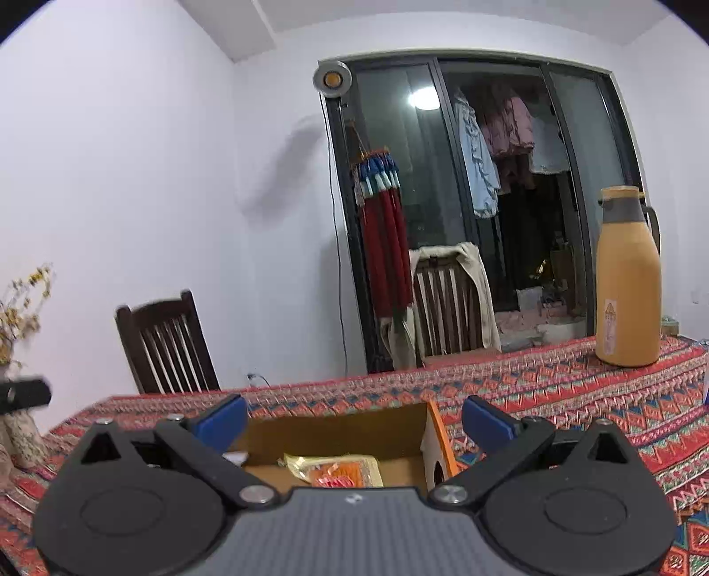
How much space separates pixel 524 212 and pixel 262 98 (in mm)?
2862

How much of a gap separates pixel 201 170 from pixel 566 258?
362.3cm

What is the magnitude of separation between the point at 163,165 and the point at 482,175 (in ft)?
7.026

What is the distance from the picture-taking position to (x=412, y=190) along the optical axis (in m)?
1.914

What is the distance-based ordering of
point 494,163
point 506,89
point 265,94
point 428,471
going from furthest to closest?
point 494,163, point 506,89, point 265,94, point 428,471

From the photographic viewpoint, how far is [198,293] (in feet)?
4.199

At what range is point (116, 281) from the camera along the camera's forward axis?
0.790 m

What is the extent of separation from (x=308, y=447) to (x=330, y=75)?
64.10 inches

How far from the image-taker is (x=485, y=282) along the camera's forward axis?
1.520 metres

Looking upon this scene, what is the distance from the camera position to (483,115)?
92.11 inches

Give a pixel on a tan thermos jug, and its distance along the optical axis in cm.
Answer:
(627, 284), 40.8 cm

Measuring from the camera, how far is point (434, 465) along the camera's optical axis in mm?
281

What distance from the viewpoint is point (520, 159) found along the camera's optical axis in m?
2.581

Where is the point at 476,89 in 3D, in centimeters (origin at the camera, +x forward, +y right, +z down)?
(219.8, 104.5, -199.7)

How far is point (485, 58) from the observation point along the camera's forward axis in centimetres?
165.0

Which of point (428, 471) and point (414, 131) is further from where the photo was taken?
point (414, 131)

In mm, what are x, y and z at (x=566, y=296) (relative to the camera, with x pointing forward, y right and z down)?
(3201, 2407, -272)

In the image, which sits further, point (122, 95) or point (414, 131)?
point (414, 131)
